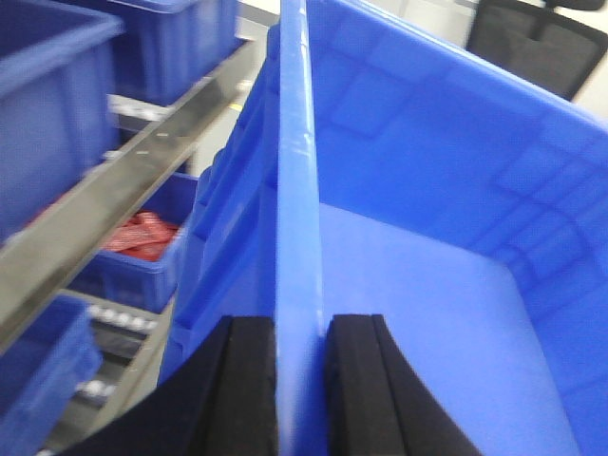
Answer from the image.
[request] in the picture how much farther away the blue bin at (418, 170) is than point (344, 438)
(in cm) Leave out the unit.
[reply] 28.1
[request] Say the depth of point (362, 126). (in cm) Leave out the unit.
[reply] 33.0
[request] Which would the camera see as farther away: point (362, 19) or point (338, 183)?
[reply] point (338, 183)
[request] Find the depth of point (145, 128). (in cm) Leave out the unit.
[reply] 63.7
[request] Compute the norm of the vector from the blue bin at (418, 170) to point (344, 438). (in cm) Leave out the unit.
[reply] 30.1
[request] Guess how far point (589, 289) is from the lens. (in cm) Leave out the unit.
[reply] 38.0
